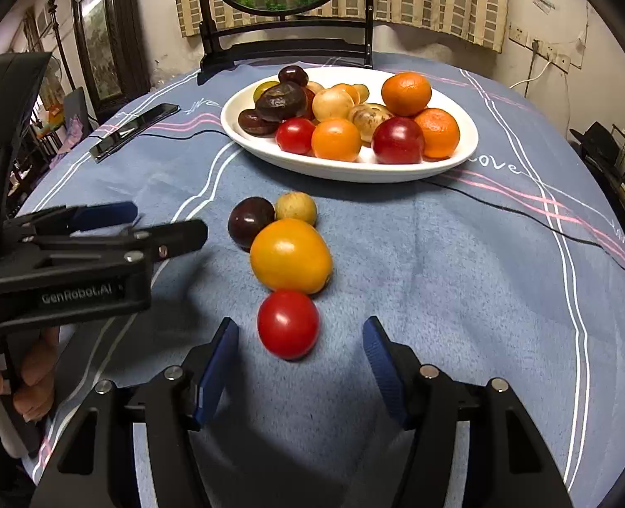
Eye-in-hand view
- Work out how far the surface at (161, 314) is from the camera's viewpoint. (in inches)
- about 5.1 inches
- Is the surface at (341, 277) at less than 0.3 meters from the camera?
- yes
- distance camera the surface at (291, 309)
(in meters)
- about 0.106 meters
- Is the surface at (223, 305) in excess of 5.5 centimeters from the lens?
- yes
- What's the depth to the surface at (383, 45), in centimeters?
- about 78.2 centimeters
